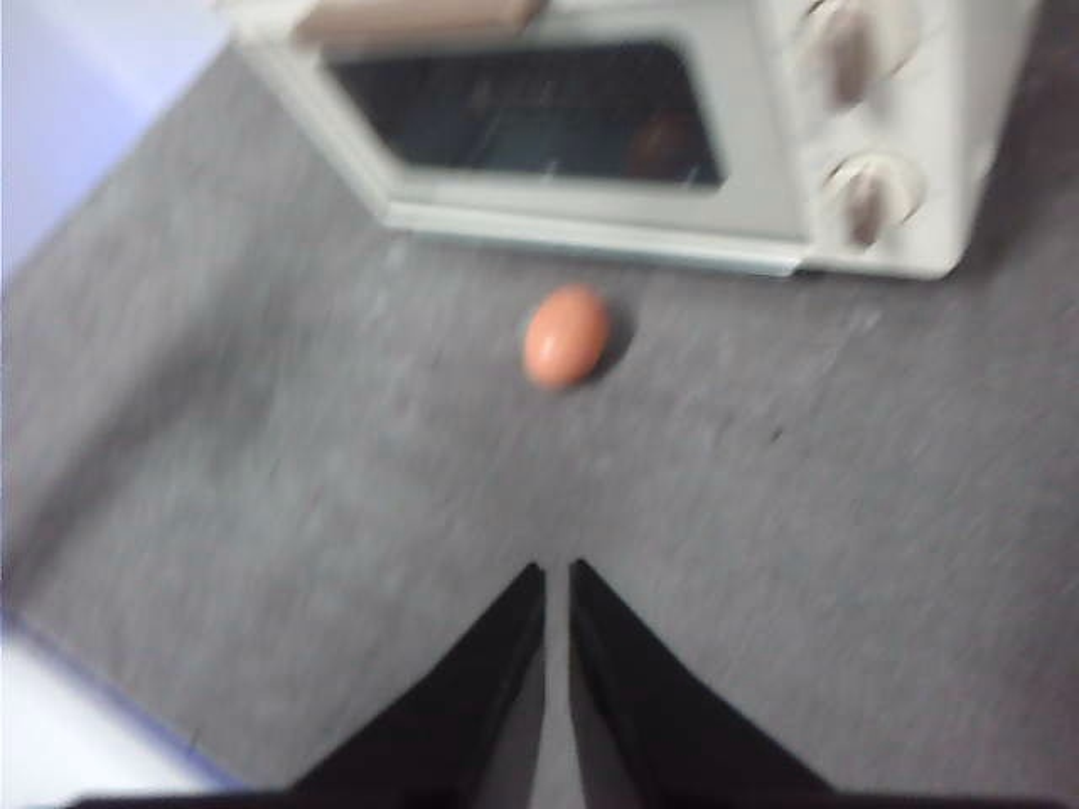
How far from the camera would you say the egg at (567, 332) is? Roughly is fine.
approx. 40 cm
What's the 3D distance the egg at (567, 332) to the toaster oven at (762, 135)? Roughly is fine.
approx. 14 cm
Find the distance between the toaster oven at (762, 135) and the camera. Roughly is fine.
approx. 32 cm
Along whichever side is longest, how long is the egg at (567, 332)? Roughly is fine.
approx. 6 cm
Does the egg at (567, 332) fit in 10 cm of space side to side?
yep
